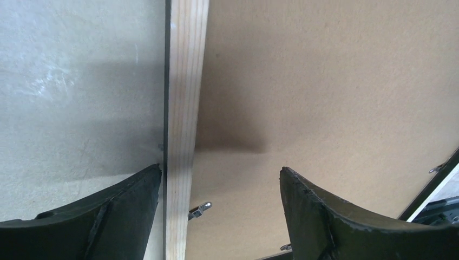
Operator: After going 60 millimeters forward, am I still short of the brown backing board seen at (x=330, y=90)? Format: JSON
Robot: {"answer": false}
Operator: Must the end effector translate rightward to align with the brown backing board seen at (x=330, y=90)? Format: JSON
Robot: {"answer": true}
